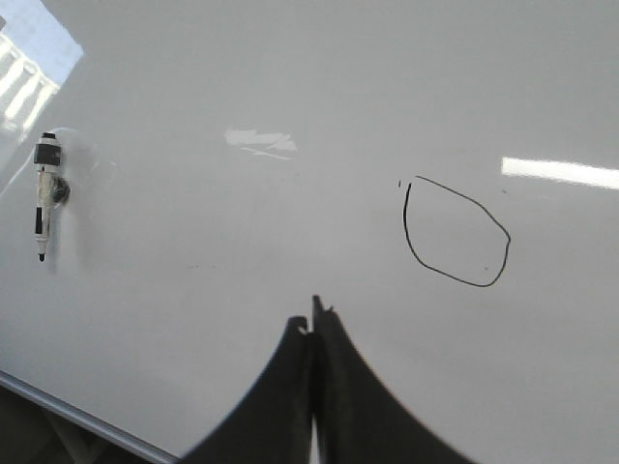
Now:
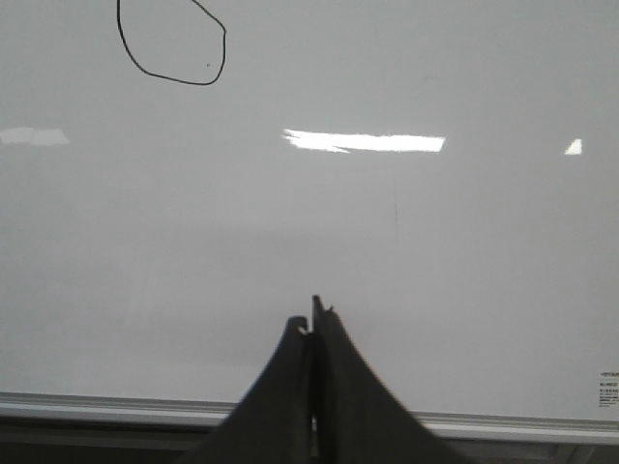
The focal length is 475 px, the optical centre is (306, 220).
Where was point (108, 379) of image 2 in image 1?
out of view
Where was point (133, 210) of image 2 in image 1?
[392, 383]
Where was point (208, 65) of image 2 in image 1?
[486, 268]
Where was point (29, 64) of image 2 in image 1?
[323, 239]
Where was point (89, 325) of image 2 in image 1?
out of view
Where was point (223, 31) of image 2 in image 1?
[508, 239]
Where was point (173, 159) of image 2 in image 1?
[437, 348]
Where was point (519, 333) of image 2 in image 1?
out of view
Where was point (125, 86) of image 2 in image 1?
[402, 273]
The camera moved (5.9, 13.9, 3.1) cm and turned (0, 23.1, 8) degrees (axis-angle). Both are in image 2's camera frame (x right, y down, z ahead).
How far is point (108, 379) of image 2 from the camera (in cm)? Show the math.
Same point in image 1: out of view, so can't triangulate
Depth ≈ 36.9 cm
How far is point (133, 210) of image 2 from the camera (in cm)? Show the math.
Same point in image 1: (392, 383)
Lens distortion: small
Corrected for the turn = (392, 383) rotated by (0, -23.1, -8) degrees = (221, 383)
Disparity in y = 383 − 210 = 173 px
Pixels from centre = 383 − 220 = 163 px
Depth = (focal length × move down − pixels from centre × move ahead) / disparity = (475 × 13.9 − 163 × 3.1) / 173 = (6602.5 − 505.3) / 173 = 6097.2 / 173 = 35.2 cm
